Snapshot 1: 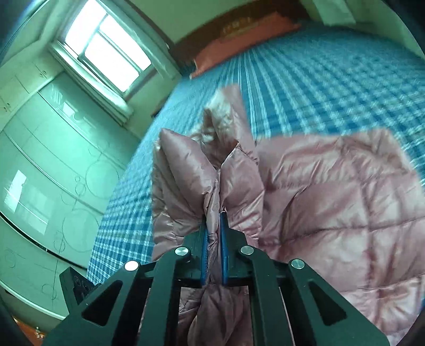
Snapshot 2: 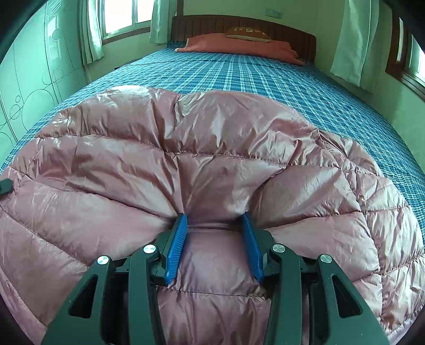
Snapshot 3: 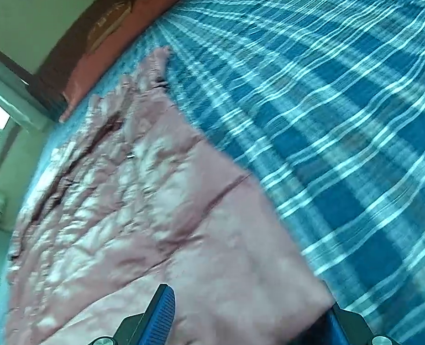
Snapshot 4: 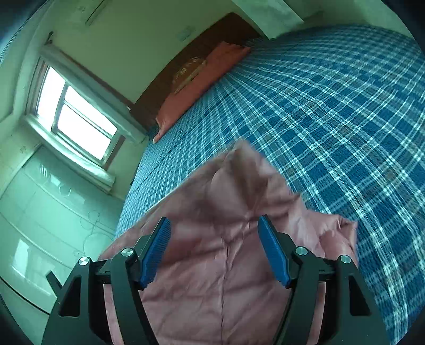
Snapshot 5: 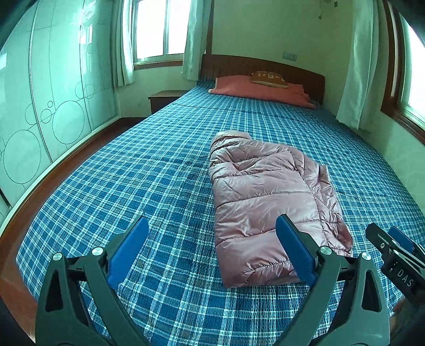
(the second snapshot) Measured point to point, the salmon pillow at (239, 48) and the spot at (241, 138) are 121.4 cm apart.
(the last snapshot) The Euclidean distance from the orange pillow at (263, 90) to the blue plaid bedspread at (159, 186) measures 134.2 cm.
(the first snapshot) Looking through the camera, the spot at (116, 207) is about 49.6 cm away.
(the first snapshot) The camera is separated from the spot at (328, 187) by 13.5 cm.
